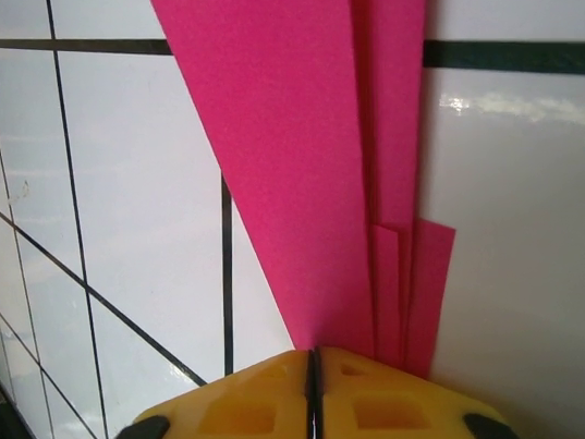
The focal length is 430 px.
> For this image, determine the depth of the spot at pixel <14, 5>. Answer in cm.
Its depth is about 17.6 centimeters.
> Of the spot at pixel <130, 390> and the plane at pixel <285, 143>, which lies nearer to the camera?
It's the plane at pixel <285, 143>.
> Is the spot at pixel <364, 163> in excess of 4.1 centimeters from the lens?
yes
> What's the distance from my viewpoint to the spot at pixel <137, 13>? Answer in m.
Close to 0.116 meters.
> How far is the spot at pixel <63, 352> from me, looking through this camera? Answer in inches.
Looks like 9.6 inches.
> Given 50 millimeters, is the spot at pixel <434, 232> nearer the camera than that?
no
